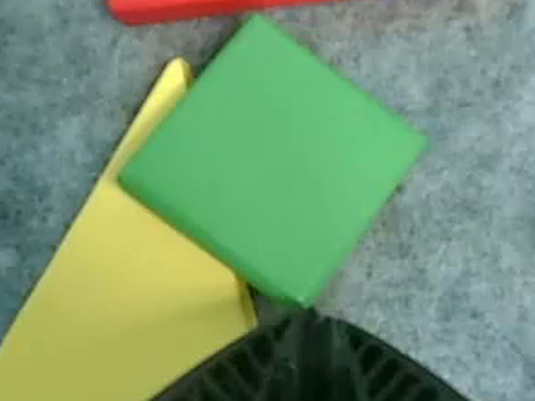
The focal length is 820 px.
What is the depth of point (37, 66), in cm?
14.9
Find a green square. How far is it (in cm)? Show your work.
Location: (274, 162)
Opposite edges: (186, 97), (365, 230)
Span in the image = sqrt((365 - 186)**2 + (230 - 97)**2) = 223 px
Physical span ~ 3.5 cm
Distance = focal length * physical span / span in the image = 820 * 3.5 / 223 = 12.9 cm
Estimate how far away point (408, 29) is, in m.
0.142
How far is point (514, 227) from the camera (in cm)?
13.5
